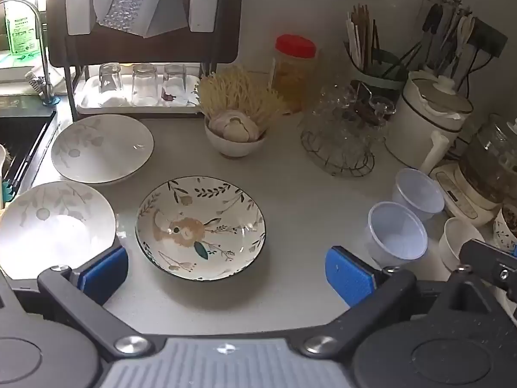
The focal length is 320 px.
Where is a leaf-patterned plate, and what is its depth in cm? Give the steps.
Position in the image: (201, 229)
Endpoints: (136, 228), (265, 228)
Apparent size = 265 − 136 = 129 px
True size ≈ 18.3 cm
Distance from the camera = focal length × true size / apparent size = 320 × 18.3 / 129 = 45.4 cm
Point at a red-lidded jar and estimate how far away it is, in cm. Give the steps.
Position in the image: (293, 65)
Endpoints: (271, 70), (310, 76)
Apparent size = √((310 − 271)² + (76 − 70)²) = 39 px
True size ≈ 8.9 cm
Distance from the camera = focal length × true size / apparent size = 320 × 8.9 / 39 = 73.0 cm
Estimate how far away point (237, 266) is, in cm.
41.9
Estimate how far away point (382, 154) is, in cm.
69.1
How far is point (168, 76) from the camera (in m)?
0.655
